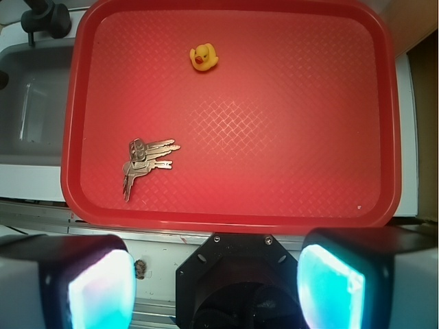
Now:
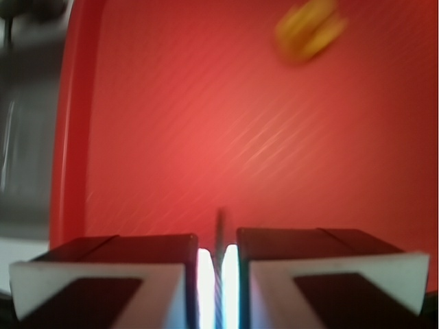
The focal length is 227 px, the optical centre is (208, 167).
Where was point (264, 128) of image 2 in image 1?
[181, 103]
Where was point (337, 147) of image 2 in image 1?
[221, 116]
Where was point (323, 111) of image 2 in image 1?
[215, 95]
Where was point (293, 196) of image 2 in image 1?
[193, 142]
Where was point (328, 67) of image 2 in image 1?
[222, 70]
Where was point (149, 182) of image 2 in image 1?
[113, 129]
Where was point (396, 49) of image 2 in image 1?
[266, 60]
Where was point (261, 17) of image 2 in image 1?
[188, 35]
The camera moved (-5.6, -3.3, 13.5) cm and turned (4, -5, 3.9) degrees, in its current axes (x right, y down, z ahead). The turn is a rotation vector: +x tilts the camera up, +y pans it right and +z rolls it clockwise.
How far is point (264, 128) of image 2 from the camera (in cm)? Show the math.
In image 1: (181, 103)
Lens distortion: small
Corrected for the turn = (181, 103) rotated by (-4, 5, -3.9) degrees = (198, 121)
Parallax in x = 198 − 264 = -66 px
Pixels from centre = 198 − 208 = -10 px
Depth = (focal length × move right − pixels from centre × move ahead) ÷ parallax = (227 × (-5.6) − (-10) × 13.5) ÷ (-66) = (-1271.2 − (-135)) ÷ (-66) = -1136.2 ÷ (-66) = 17.2 cm
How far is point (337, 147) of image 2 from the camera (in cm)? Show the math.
In image 1: (221, 116)
Lens distortion: small
Corrected for the turn = (221, 116) rotated by (-4, 5, -3.9) degrees = (238, 131)
Parallax in x = 238 − 337 = -99 px
Pixels from centre = 238 − 208 = 30 px
Depth = (focal length × move right − pixels from centre × move ahead) ÷ parallax = (227 × (-5.6) − 30 × 13.5) ÷ (-99) = (-1271.2 − 405) ÷ (-99) = -1676.2 ÷ (-99) = 16.9 cm
